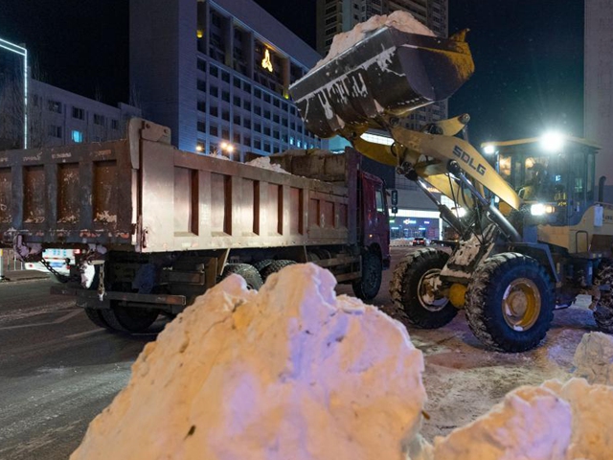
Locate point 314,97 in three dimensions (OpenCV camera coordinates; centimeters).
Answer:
(12, -191, 694)

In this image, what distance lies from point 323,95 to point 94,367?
4.55m

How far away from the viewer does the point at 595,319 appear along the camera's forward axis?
7.65 meters

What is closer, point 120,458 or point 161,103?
point 120,458

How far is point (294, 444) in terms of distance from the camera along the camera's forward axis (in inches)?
80.7

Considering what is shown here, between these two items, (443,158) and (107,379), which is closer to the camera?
(107,379)

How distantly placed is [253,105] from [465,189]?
2975 inches

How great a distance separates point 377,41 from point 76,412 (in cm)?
502

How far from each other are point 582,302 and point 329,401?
416 inches

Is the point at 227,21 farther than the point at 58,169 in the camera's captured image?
Yes

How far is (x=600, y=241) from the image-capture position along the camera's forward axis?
26.0ft

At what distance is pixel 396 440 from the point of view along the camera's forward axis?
2123mm

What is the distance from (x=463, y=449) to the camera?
2.19 m

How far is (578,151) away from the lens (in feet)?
24.4

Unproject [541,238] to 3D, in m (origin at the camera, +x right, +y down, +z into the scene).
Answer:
(3.73, 0.13, 7.44)

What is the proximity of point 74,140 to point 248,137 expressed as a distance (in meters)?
30.8

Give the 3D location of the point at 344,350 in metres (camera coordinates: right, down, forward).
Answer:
(0.19, 0.59, 2.37)

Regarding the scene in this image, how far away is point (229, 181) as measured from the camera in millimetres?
6710

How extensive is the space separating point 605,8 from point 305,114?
2812 inches

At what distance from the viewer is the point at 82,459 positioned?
2.44 meters

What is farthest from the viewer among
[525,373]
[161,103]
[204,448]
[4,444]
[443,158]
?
[161,103]

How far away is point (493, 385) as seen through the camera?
15.9ft

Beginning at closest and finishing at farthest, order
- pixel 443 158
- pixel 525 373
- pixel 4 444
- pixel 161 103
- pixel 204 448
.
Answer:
pixel 204 448 → pixel 4 444 → pixel 525 373 → pixel 443 158 → pixel 161 103
